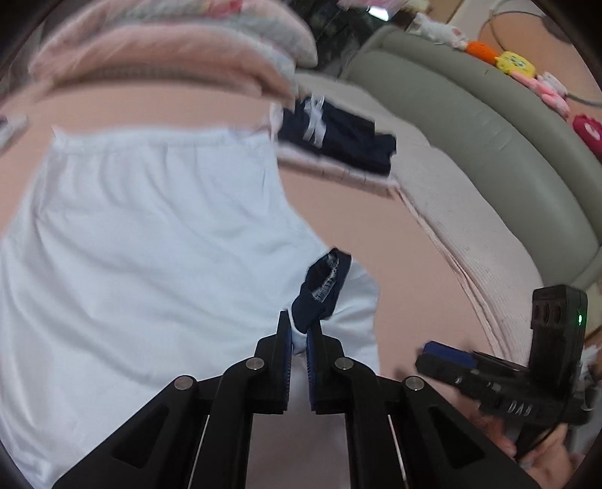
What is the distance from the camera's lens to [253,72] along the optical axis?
459mm

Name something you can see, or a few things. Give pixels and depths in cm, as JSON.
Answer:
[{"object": "grey padded headboard", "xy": [470, 113], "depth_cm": 52.8}, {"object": "pink bed sheet", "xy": [358, 226], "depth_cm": 30.2}, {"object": "ribbed pale blanket", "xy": [452, 211], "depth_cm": 40.3}, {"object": "white garment", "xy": [151, 245], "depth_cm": 16.3}]

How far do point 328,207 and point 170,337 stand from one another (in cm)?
23.7

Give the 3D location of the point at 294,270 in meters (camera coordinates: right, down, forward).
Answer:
(-0.004, 0.014, 0.194)

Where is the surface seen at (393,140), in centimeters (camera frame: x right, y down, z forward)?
(18.8, -22.7, 39.6)

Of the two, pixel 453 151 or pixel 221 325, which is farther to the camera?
pixel 453 151

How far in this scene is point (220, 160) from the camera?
252 mm

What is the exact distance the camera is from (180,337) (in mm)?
140

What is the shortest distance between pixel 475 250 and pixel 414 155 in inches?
11.84

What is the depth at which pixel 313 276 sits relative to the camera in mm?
137

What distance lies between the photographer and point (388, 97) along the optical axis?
81.4cm

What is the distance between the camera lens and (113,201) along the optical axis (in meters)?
0.164

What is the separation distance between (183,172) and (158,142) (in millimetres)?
75

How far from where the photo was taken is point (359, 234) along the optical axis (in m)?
0.293

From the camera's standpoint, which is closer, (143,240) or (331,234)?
(143,240)

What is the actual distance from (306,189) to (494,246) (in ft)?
1.374

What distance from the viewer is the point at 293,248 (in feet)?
0.688

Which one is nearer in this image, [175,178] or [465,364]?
[465,364]
